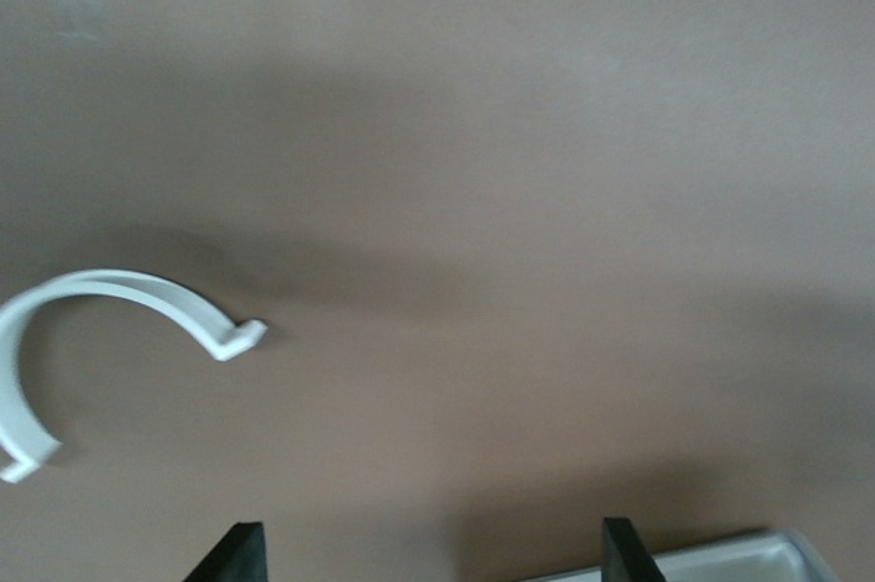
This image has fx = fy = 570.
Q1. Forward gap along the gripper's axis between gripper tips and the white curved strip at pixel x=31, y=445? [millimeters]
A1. 202 millimeters

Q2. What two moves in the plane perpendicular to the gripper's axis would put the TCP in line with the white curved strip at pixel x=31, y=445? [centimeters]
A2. 28.0 centimeters left, 4.1 centimeters down

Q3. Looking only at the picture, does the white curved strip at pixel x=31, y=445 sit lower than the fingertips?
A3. no

